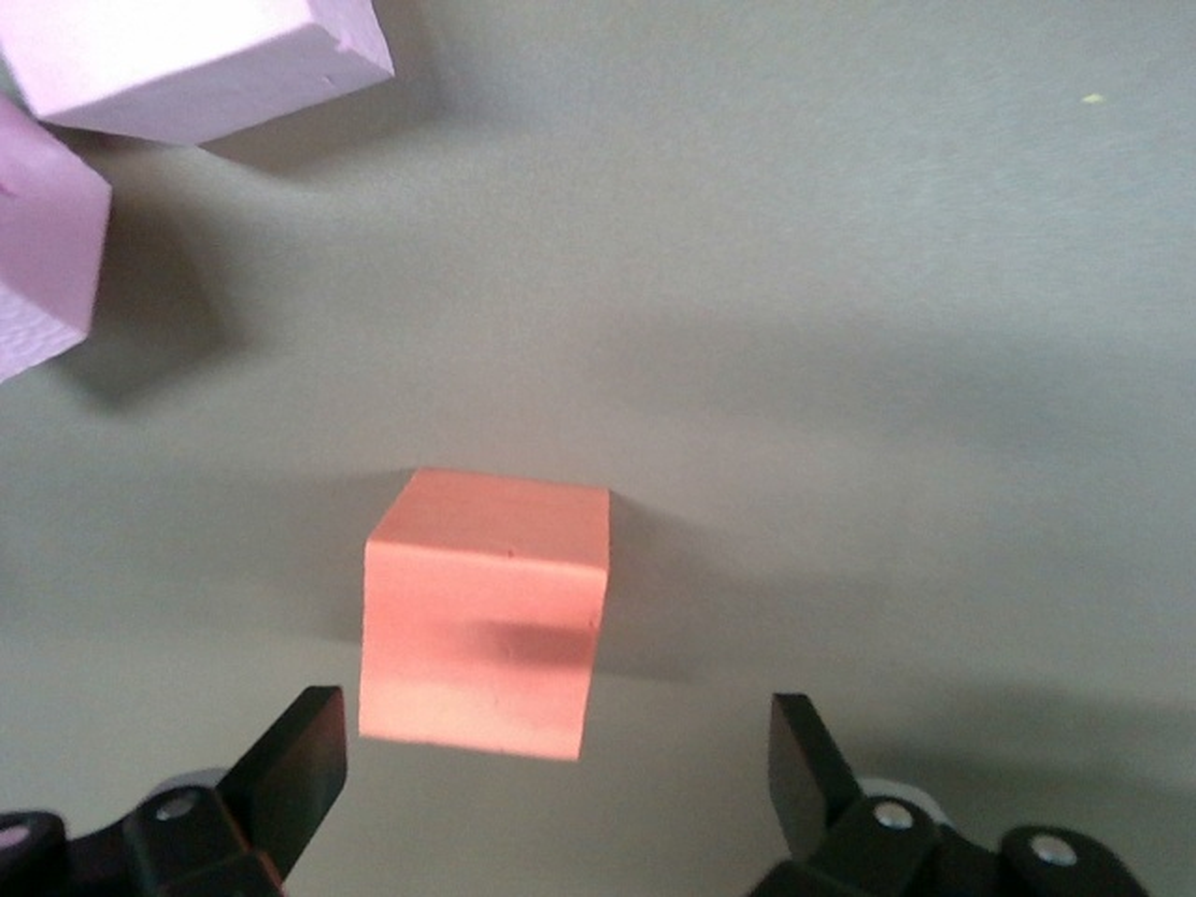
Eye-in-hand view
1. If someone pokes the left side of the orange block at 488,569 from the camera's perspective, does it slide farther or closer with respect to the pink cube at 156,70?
farther
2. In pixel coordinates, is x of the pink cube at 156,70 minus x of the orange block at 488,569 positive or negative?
negative
